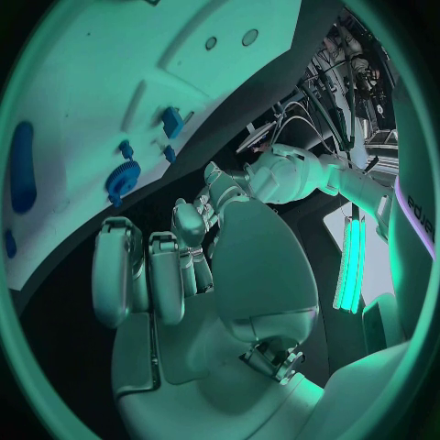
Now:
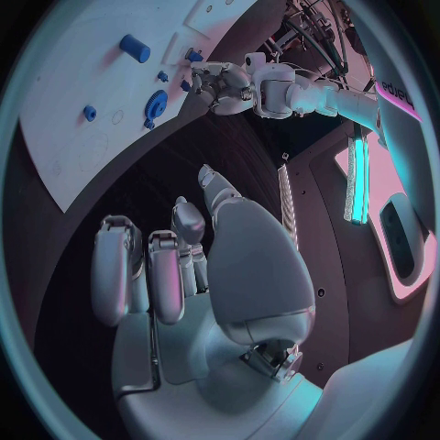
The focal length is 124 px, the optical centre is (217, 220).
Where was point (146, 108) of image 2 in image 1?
[107, 185]
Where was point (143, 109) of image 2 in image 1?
[104, 185]
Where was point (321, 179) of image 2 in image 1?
[308, 240]
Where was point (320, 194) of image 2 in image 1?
[306, 256]
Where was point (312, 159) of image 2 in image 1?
[300, 219]
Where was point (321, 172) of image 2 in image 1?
[309, 234]
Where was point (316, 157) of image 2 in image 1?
[305, 217]
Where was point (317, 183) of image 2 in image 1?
[304, 245]
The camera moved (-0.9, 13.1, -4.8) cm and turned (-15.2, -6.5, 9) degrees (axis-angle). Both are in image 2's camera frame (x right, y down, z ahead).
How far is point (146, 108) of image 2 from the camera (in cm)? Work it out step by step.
Match in image 1: (107, 185)
Lens distortion: too large to triangulate
Depth ≈ 19.1 cm
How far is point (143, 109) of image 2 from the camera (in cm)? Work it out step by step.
Match in image 1: (104, 185)
Lens distortion: too large to triangulate
Depth ≈ 18.9 cm
